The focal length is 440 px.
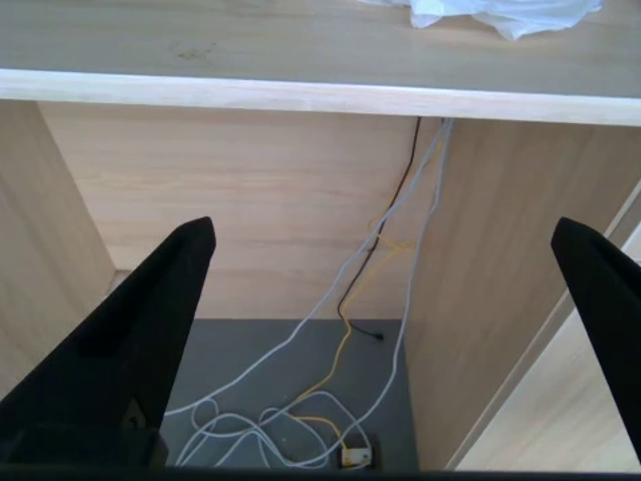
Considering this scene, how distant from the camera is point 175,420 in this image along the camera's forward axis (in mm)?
1131

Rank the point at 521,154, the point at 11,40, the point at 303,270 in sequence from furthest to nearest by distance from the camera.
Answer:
the point at 303,270 > the point at 521,154 > the point at 11,40

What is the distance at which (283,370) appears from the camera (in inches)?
46.81

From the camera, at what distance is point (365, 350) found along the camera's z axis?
1.214 m

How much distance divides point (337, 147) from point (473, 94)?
0.668 metres

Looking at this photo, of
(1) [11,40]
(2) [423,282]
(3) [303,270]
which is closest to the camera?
(1) [11,40]

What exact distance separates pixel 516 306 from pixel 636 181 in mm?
240

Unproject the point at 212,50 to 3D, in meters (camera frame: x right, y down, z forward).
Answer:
(-0.063, -0.112, 0.270)

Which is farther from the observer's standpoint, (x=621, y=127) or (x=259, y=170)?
(x=259, y=170)

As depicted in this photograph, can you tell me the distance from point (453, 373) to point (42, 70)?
74.2cm

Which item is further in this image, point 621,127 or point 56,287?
point 56,287

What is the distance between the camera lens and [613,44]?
1.036 feet

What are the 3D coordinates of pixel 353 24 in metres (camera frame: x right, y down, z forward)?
(0.024, -0.158, 0.326)

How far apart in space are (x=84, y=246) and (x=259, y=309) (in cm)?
46.6

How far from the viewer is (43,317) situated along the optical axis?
2.922 feet

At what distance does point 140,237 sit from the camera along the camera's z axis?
1092mm

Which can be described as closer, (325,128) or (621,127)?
(621,127)

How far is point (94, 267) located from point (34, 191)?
0.252 metres

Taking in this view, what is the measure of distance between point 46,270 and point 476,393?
2.683 feet

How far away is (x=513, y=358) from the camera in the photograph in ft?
1.768

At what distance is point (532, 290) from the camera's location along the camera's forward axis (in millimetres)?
491

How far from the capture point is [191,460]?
108.1 cm

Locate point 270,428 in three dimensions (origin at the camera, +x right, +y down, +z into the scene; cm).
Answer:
(-12.2, 46.5, 110.3)
